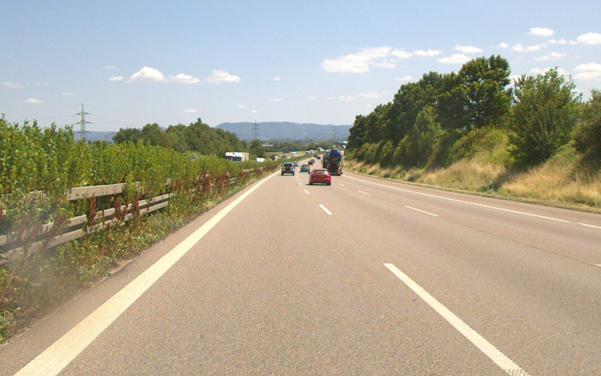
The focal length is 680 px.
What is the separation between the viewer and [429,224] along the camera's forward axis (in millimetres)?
19164

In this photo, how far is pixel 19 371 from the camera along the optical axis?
502 cm

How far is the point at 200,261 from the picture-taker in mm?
10995

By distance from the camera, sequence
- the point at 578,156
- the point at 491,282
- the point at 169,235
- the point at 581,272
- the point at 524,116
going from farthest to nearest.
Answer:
the point at 524,116 → the point at 578,156 → the point at 169,235 → the point at 581,272 → the point at 491,282

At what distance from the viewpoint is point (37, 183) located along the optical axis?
808 cm

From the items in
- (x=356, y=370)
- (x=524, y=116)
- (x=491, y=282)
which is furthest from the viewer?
(x=524, y=116)

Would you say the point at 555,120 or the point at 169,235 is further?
the point at 555,120

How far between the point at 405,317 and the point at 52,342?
348 centimetres

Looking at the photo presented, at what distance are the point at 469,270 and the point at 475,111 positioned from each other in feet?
227

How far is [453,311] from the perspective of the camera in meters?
7.47

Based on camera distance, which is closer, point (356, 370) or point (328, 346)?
point (356, 370)

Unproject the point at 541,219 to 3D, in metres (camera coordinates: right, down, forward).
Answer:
(7.80, 0.96, 22.23)

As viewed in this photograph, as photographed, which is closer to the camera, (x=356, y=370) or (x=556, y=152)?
(x=356, y=370)

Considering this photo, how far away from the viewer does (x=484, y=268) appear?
10.9 m

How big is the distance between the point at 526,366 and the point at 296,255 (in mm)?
6956

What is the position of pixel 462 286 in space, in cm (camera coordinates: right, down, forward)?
(216, 125, 921)

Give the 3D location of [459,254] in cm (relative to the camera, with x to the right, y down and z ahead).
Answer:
(290, 115, 1250)

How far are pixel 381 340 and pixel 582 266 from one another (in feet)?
21.1

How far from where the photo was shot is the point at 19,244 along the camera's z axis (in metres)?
7.89

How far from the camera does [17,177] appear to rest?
827 cm

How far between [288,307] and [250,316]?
67 cm

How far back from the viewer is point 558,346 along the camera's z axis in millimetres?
6072

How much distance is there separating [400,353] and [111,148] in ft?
30.3
